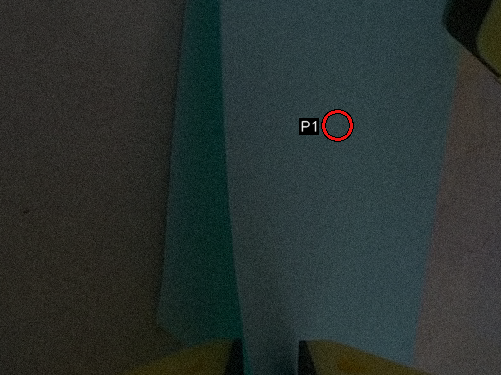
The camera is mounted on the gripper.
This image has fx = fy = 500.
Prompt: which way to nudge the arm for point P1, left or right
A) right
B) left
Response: A

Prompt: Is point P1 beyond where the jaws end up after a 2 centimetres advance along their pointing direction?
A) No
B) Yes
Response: B

